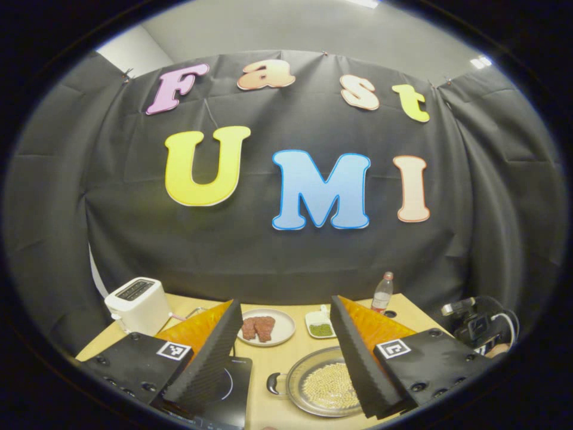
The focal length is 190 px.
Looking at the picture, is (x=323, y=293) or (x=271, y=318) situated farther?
(x=323, y=293)

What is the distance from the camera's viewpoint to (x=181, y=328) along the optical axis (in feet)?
0.285

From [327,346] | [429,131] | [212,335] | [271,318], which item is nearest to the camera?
[212,335]

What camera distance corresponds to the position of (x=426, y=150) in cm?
70.1

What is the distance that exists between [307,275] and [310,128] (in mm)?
667

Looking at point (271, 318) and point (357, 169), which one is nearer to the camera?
point (271, 318)

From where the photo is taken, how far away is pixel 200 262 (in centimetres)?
69.9

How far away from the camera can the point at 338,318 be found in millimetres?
120

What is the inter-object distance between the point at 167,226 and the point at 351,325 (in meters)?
0.776

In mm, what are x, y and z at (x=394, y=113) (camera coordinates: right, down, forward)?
(524, -553, 683)

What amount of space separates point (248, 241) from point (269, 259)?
11.5 cm

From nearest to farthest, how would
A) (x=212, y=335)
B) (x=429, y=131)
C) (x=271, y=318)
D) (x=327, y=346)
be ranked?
(x=212, y=335)
(x=327, y=346)
(x=271, y=318)
(x=429, y=131)

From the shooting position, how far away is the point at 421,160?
69.8 cm

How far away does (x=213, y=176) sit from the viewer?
681 mm

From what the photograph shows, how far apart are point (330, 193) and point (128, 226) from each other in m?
0.901

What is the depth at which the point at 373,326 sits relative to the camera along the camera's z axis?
0.301ft

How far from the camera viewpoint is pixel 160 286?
529 millimetres

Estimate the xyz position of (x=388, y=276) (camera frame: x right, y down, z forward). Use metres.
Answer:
(0.354, 0.239, 0.557)

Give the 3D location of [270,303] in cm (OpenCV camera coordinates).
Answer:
(-6.6, 43.2, 73.6)

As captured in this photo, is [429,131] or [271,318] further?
[429,131]

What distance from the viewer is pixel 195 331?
88 mm

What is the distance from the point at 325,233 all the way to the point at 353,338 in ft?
2.113

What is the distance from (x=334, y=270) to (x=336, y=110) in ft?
2.472
